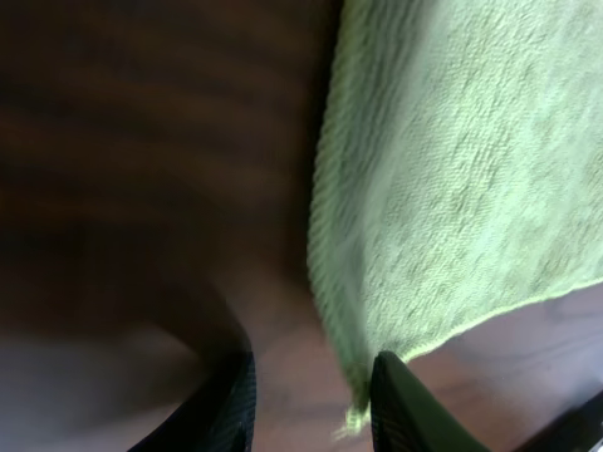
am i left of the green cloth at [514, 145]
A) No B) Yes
B
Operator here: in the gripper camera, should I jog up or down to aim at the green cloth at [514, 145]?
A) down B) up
B
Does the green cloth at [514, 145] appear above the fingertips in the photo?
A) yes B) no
A
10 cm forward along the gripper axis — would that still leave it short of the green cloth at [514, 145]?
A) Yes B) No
B
